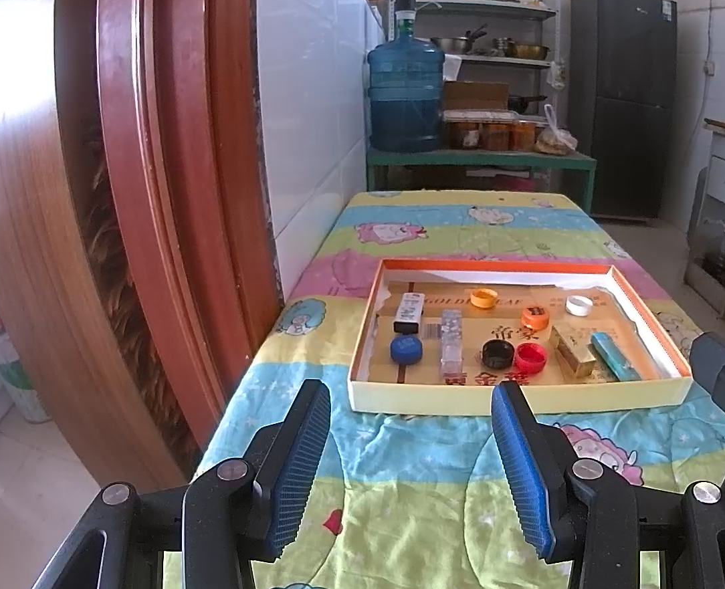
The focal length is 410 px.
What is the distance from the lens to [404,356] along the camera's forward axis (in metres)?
0.37

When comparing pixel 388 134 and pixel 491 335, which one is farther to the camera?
pixel 388 134

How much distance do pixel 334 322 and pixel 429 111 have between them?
3.656 ft

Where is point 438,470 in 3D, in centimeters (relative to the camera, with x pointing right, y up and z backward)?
(5.1, -12.5, -27.0)

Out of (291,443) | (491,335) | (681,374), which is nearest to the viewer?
(291,443)

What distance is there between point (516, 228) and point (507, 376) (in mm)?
405

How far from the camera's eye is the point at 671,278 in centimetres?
151.8

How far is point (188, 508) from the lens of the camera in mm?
67

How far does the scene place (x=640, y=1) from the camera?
1.47 m

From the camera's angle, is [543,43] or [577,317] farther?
[543,43]

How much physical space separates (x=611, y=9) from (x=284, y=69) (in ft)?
7.32

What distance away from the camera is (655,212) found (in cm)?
211.7

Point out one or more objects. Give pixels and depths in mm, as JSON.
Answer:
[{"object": "tray", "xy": [444, 398], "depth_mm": 305}, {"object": "cartoon-print cloth", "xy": [422, 527], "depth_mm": 232}]

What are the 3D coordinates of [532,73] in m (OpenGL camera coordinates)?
(1.027, 1.389, -2.156)

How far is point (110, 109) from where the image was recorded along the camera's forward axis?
1.060 ft

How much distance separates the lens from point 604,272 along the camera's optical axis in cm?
46.2

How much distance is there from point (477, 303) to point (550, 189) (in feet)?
7.84

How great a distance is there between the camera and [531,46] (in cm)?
194.3
